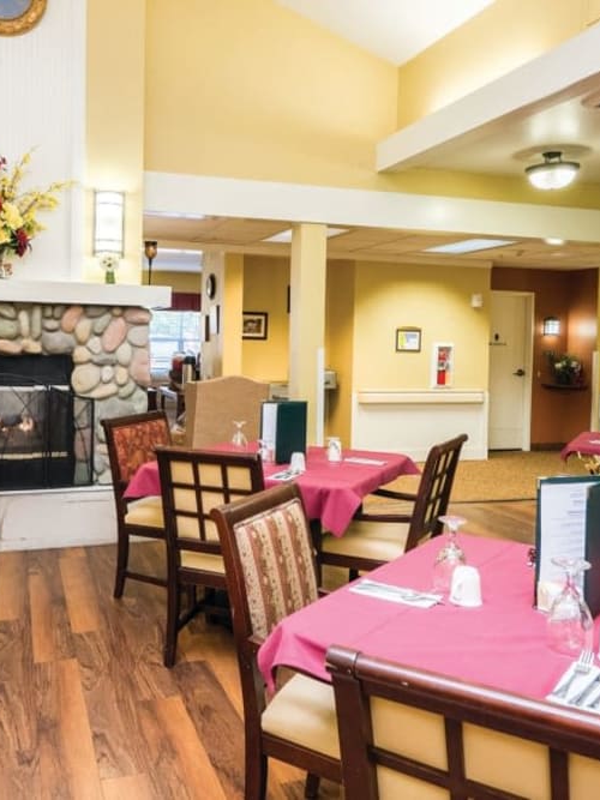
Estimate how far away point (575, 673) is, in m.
1.359
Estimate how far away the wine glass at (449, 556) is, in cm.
186.0
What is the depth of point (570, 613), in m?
1.439
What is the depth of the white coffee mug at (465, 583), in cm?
172.9
